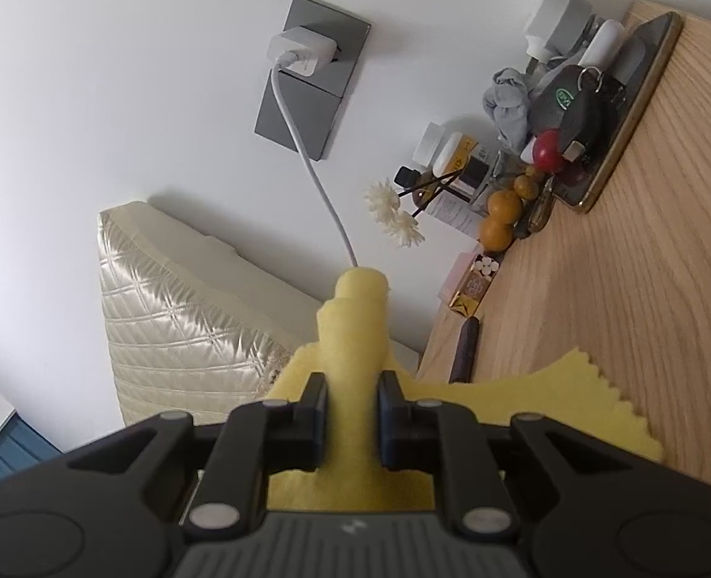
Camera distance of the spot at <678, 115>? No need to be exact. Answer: 164mm
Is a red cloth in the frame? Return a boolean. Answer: false
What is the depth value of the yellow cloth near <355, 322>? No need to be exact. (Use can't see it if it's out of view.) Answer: 148mm
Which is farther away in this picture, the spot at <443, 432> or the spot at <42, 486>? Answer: the spot at <443, 432>
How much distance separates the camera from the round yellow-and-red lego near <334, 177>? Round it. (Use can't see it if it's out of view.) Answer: can't see it
